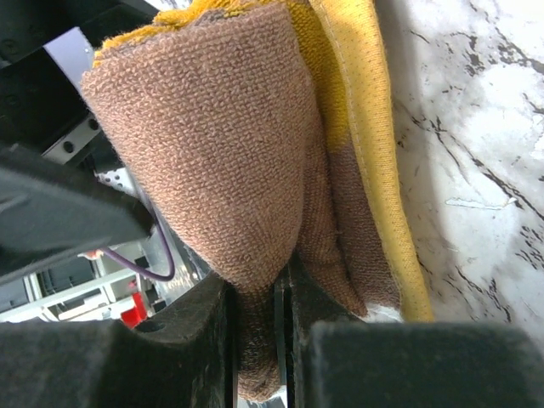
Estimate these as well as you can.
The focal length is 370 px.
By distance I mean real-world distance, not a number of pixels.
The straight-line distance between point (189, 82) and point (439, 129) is 6.9 cm.
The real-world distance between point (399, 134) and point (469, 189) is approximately 2.8 cm.
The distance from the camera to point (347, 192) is 12.7 cm.
